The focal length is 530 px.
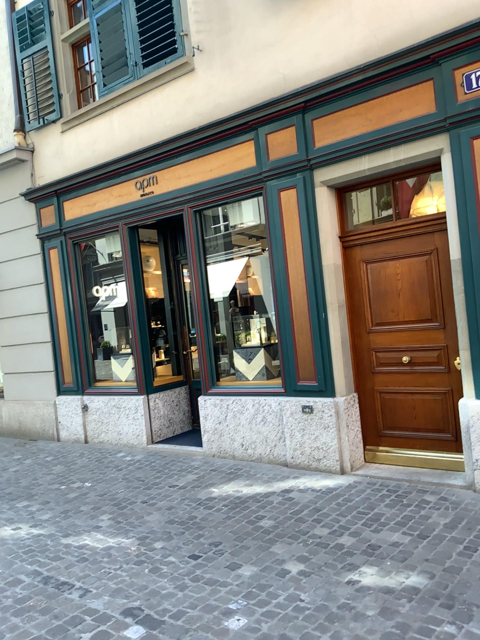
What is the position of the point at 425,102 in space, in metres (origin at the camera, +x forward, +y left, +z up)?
(4.22, -1.46, 1.71)

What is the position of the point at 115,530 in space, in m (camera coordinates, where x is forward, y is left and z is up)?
(4.06, 0.96, -1.61)

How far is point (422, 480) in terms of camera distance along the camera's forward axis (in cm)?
451

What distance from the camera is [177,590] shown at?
3113 mm

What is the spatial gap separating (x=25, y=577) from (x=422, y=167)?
417 cm

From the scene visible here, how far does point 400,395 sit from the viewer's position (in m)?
4.87

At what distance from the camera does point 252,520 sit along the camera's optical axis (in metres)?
4.02

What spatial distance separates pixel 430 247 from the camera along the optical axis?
15.1 ft

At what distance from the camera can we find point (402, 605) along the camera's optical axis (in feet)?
9.10

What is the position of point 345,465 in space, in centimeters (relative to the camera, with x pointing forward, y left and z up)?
(489, -95, -135)

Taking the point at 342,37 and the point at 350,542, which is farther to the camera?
the point at 342,37

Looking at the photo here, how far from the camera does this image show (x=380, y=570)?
3.13 metres

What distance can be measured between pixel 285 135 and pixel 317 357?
2.09m

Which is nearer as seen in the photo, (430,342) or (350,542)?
(350,542)

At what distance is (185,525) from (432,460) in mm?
2217

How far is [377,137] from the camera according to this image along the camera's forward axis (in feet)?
14.7

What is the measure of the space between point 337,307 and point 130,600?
296cm

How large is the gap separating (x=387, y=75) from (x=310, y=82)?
0.70 meters

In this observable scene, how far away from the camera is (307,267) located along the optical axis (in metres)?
4.97

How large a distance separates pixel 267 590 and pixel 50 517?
224cm
